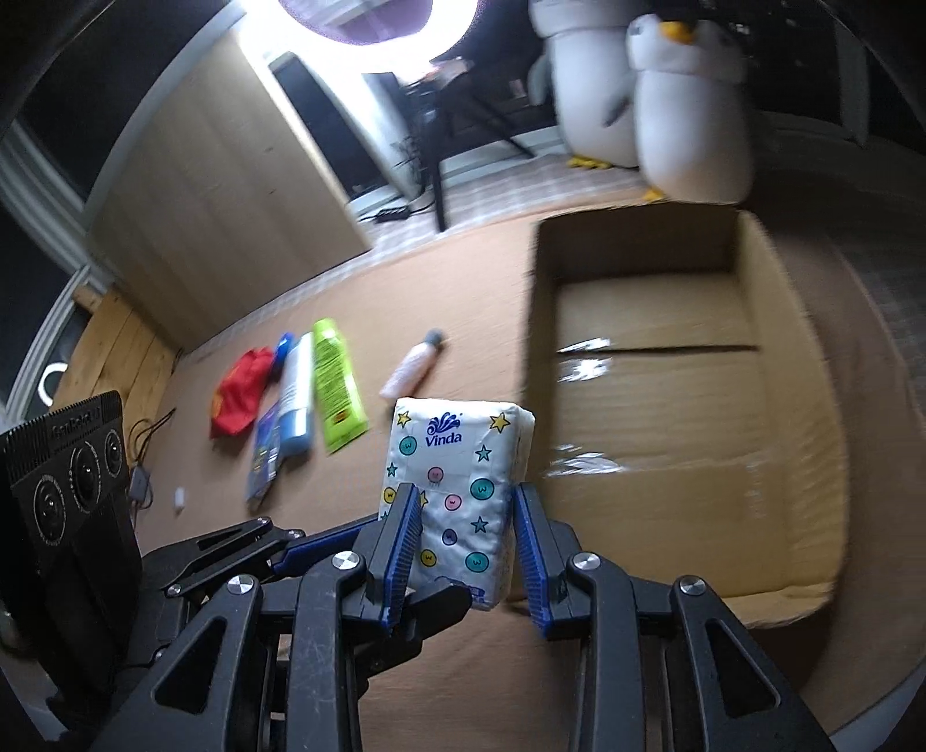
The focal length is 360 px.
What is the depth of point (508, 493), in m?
0.114
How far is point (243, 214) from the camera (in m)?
0.403
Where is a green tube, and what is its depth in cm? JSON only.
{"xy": [339, 398], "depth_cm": 32.1}
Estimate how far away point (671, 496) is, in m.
0.179
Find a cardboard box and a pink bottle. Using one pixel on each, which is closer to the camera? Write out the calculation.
Cardboard box: at (680, 393), depth: about 20.4 cm
Pink bottle: at (422, 356), depth: about 29.4 cm
Comparison: 20.4 < 29.4
Answer: cardboard box
